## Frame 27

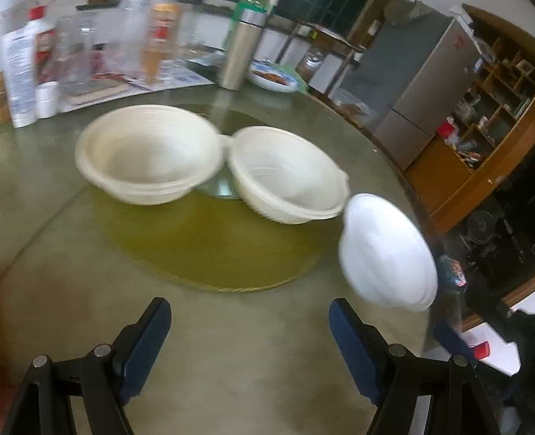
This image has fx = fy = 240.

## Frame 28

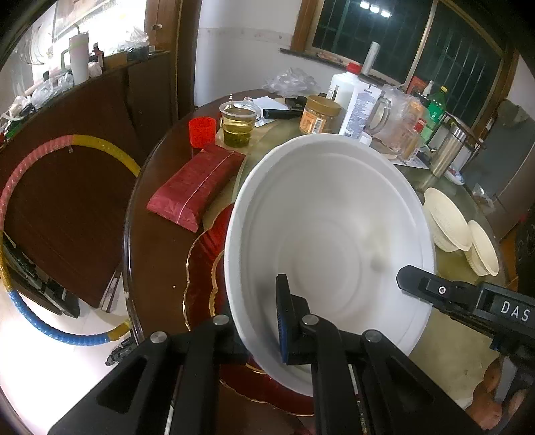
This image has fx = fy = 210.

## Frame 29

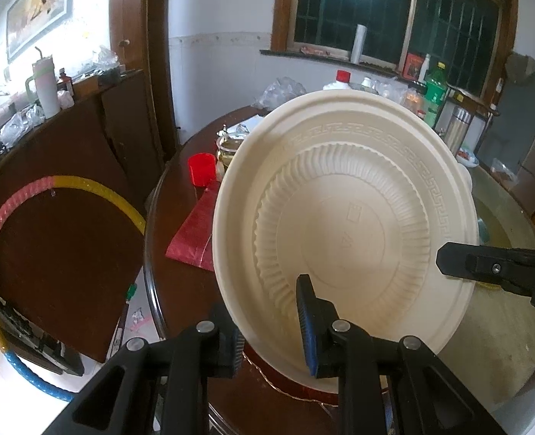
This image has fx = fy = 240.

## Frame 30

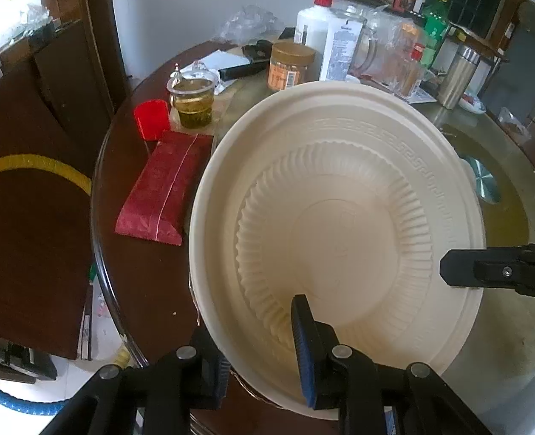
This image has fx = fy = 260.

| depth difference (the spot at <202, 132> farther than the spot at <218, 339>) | 286 mm |
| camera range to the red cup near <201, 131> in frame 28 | 334 mm |
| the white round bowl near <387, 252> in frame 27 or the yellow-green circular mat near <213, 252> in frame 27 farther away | the white round bowl |
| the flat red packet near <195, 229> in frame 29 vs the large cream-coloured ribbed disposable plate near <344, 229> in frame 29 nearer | the large cream-coloured ribbed disposable plate |
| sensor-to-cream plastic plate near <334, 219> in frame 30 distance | 137 mm |
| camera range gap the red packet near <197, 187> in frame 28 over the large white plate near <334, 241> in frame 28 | 119 mm |
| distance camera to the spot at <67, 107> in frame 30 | 835 mm |
